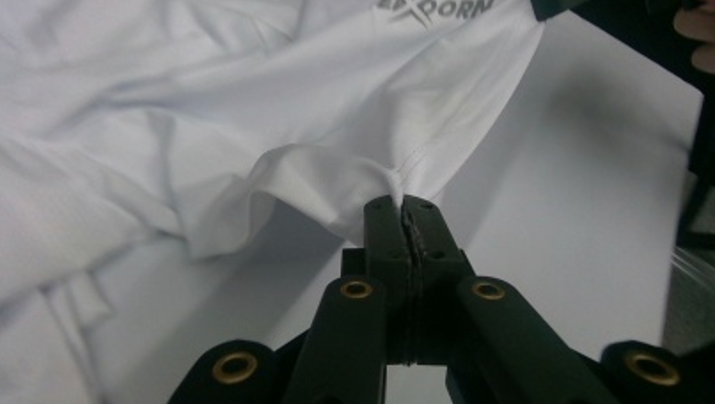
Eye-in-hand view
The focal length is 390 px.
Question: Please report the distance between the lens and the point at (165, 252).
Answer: About 15.7 cm

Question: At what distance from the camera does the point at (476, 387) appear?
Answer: About 6.4 cm

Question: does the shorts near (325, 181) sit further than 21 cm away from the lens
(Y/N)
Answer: N

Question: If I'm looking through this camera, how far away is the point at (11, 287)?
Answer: About 13.4 cm

